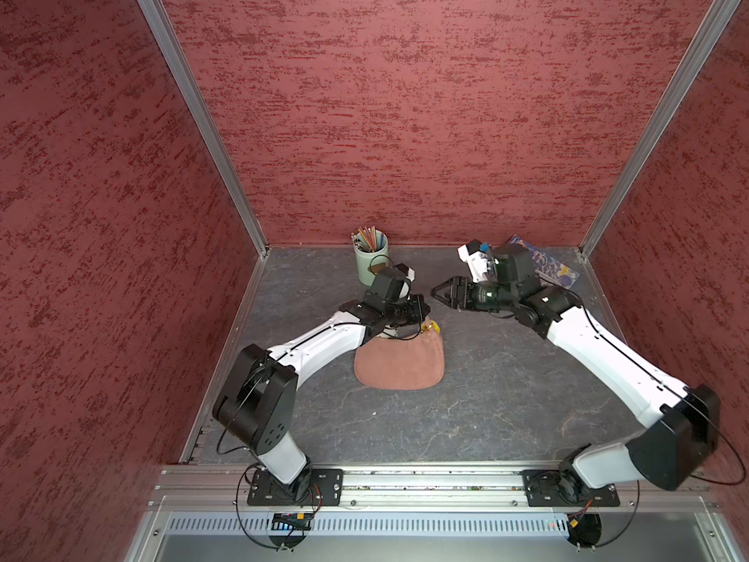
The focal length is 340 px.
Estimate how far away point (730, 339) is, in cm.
71.1
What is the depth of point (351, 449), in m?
0.808
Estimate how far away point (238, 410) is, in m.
0.467
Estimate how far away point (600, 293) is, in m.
1.173
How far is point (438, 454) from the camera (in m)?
0.802
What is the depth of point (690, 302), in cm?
80.8
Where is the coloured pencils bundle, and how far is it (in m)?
(370, 239), 1.060 m
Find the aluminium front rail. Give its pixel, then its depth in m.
(420, 488), 0.767 m
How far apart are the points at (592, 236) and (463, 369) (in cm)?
69.3
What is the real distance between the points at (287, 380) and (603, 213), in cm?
110.4
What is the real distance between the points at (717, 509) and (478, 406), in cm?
54.1
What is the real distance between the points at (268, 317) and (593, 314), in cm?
101.1
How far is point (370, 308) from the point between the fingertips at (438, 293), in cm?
16.6
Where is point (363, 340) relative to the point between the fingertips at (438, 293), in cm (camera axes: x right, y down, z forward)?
-15.1, 8.2, -12.1
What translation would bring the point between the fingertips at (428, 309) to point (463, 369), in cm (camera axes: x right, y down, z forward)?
10.1, 17.2, 6.7
